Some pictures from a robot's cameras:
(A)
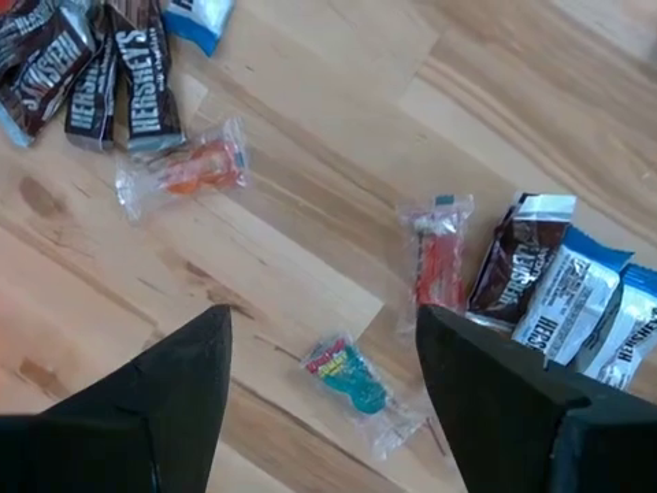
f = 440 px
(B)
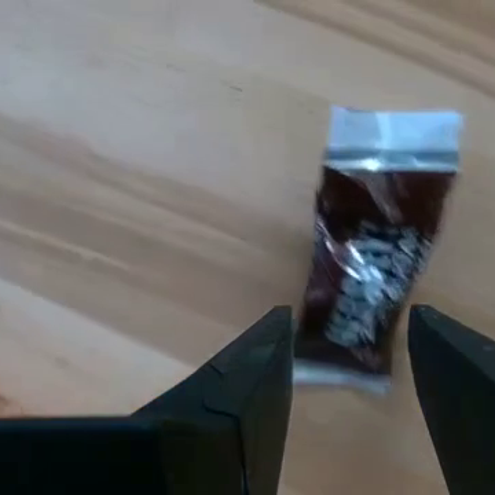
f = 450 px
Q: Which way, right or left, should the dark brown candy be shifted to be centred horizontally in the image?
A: Left
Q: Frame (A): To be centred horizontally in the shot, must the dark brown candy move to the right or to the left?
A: Right
